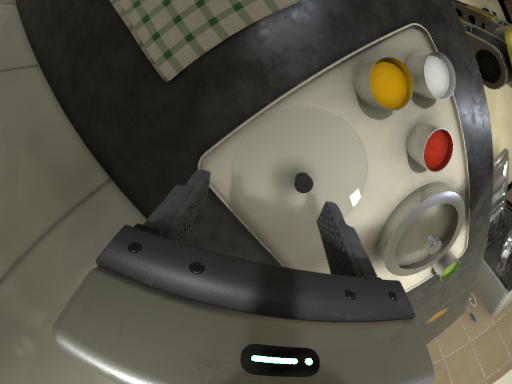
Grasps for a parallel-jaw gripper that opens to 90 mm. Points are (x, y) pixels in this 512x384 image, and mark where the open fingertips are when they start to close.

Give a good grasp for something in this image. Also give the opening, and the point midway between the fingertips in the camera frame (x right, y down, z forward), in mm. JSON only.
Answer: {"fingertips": [[381, 267], [398, 253]], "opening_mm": 43, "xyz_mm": [250, 129, 322]}

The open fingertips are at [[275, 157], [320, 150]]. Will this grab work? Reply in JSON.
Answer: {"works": false, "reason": "misses"}

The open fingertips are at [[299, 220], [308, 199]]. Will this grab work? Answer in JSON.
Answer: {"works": false, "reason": "misses"}

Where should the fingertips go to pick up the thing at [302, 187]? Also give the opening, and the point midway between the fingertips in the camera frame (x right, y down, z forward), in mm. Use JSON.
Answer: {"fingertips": [[285, 184], [318, 174]], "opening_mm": 45, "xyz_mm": [59, -16, 263]}

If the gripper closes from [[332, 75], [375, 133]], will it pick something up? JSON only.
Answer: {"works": false, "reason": "slips"}

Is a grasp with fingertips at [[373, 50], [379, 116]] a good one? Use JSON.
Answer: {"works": true}

